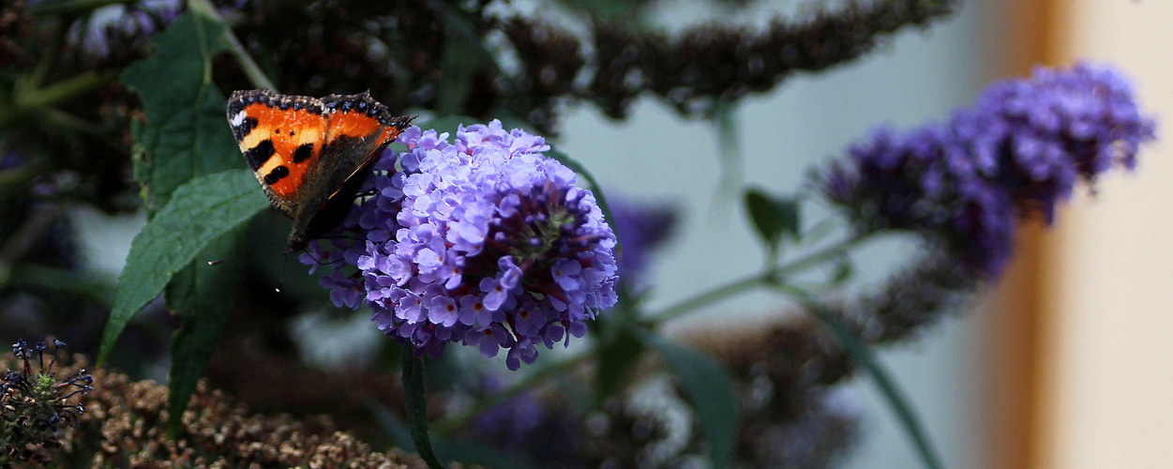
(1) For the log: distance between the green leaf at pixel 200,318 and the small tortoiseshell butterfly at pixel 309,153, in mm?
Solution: Roughly 48 millimeters.
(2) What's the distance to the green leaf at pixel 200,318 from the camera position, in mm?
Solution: Roughly 308 millimeters.
